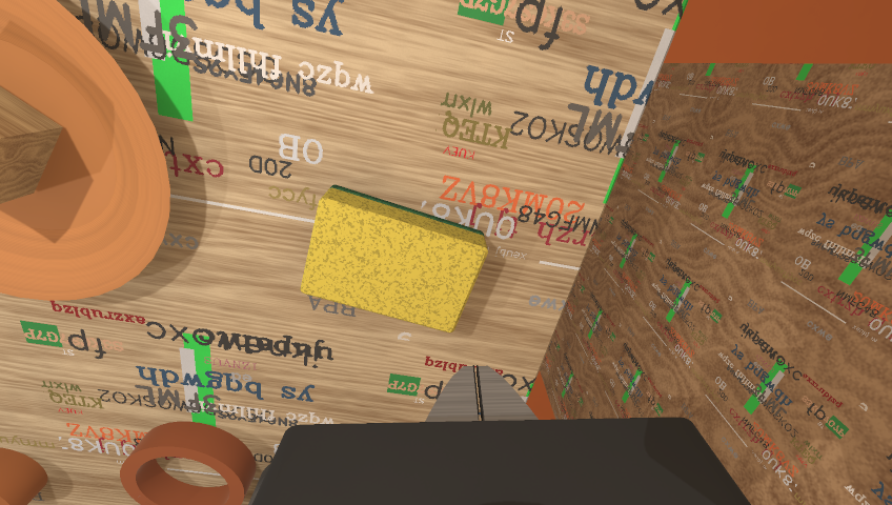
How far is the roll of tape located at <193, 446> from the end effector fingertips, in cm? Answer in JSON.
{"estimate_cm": 27.6}
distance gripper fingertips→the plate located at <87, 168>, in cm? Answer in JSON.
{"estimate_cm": 25.5}
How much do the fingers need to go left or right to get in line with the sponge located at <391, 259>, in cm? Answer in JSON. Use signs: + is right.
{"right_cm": -4.6}
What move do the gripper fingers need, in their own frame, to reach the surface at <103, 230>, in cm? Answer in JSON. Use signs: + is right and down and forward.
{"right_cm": -22.9, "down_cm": -3.3, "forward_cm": 9.0}
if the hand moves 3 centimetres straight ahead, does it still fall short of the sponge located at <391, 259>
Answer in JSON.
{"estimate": true}
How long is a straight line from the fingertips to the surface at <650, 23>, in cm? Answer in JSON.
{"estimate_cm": 20.1}
